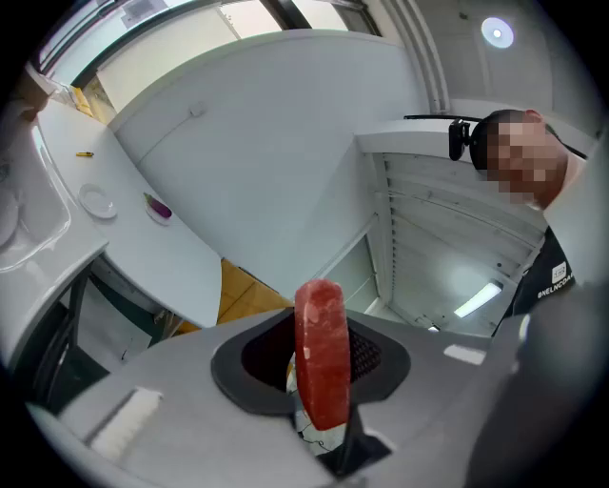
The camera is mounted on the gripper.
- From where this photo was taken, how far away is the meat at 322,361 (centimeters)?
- ~7.0 centimeters
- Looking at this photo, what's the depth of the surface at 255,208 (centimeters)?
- ~102.3 centimeters
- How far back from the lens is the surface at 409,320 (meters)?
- ~3.891 meters
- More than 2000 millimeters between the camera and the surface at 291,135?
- no
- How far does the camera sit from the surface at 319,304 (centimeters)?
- ~8.9 centimeters
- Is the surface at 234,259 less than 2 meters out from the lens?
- yes
